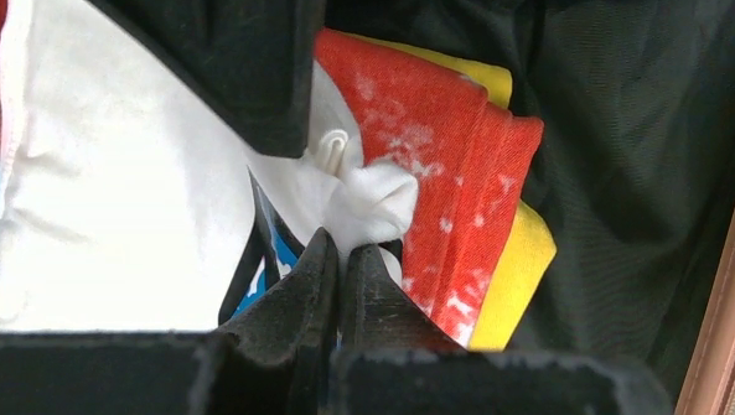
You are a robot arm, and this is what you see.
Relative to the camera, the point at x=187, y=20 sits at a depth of 10.5 cm.
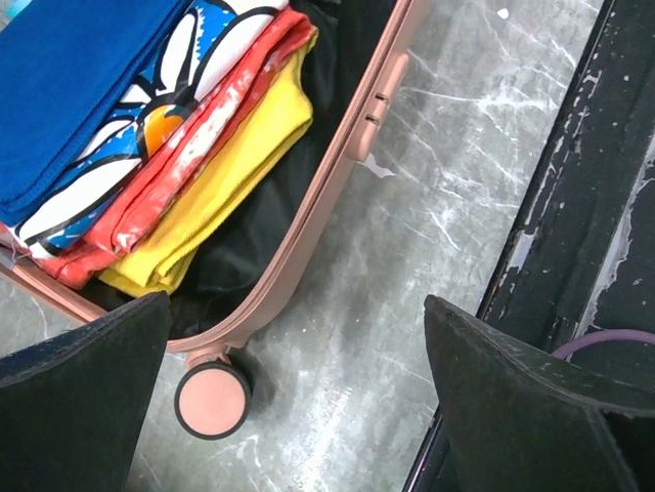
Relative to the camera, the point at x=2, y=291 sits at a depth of 42.4 cm.
